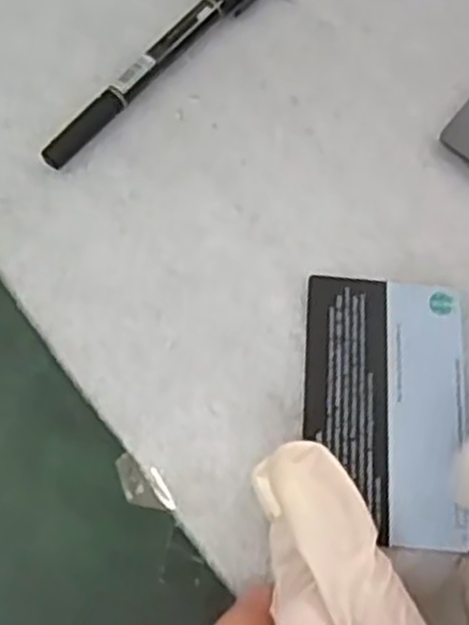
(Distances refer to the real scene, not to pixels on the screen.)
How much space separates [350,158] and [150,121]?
3.06 inches

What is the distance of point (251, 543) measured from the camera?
25.9 centimetres

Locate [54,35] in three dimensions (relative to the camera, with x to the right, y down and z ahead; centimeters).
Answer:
(-7.4, -11.3, 31.8)

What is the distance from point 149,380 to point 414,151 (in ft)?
0.437

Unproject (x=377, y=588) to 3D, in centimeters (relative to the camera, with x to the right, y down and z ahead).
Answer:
(3.5, 6.8, 21.7)

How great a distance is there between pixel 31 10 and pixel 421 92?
16.2 centimetres

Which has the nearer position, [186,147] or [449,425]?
[449,425]

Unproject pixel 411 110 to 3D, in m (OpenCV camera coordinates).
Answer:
(0.070, -0.080, 0.315)

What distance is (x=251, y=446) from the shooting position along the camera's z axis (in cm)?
26.9

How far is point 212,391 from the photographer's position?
27.2 cm

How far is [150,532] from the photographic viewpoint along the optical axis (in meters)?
0.264

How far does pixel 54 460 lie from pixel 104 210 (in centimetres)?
8.8

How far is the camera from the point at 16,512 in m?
0.263

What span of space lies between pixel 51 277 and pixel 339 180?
0.366ft

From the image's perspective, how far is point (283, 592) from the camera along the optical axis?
0.747 ft

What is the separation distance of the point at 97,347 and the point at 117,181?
0.208 feet

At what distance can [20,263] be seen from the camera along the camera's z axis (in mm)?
284

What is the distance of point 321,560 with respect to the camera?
0.727 ft

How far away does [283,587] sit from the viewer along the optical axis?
0.229 metres
